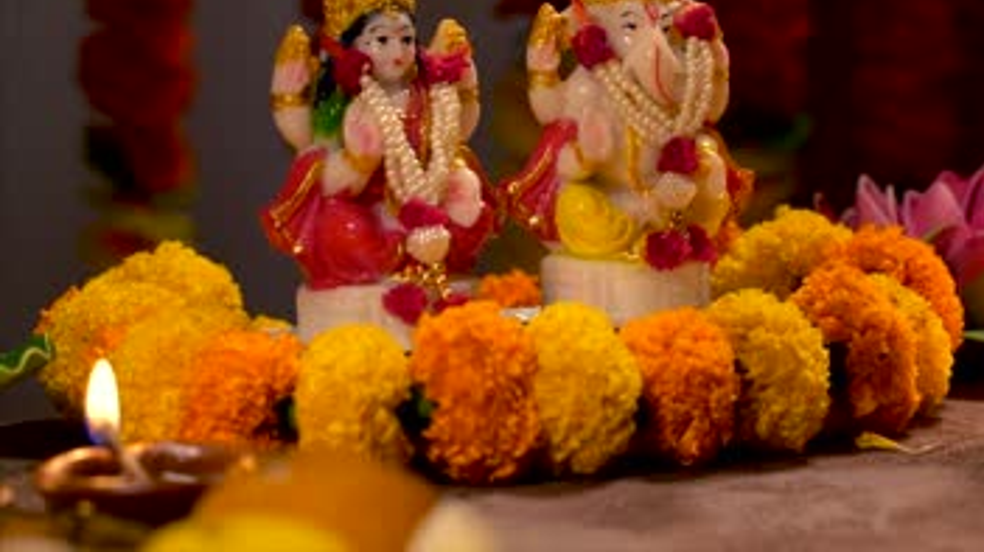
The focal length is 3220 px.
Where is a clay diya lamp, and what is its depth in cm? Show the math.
Location: (130, 466)
Edges: (46, 460), (248, 460)
Apparent span = 248 − 46 = 202 px
Real span ≈ 5.6 cm
Depth = focal length × real span / apparent span = 3220 × 5.6 / 202 = 89.3 cm
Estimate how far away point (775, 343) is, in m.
1.09
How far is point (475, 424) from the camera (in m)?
1.05
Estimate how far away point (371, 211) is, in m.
1.13
